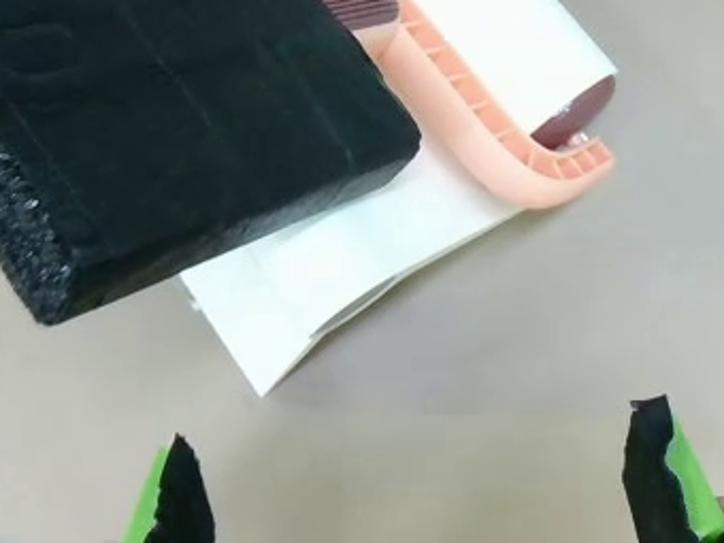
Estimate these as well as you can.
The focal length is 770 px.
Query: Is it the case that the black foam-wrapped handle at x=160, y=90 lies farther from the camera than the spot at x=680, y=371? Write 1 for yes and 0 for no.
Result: 0
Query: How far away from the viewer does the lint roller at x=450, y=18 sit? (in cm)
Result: 19.3 cm.
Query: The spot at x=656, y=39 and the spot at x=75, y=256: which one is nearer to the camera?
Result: The spot at x=75, y=256.
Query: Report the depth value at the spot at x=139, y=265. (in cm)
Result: 10.9 cm.
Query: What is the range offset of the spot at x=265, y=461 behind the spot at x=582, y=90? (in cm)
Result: 6.5 cm.
